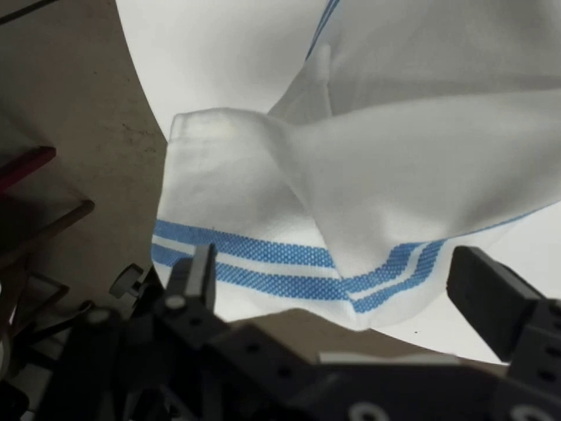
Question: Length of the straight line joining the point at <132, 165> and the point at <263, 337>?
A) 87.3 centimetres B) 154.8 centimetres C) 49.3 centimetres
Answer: B)

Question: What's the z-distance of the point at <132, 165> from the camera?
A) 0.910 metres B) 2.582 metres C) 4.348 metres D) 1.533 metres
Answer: D)

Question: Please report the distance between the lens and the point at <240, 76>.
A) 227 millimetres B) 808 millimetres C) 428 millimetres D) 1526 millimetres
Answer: C)

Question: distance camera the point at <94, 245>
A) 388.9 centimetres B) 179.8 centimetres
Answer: B)

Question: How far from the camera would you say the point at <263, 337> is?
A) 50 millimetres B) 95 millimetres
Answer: B)

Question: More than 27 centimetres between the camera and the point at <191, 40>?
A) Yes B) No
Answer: A)

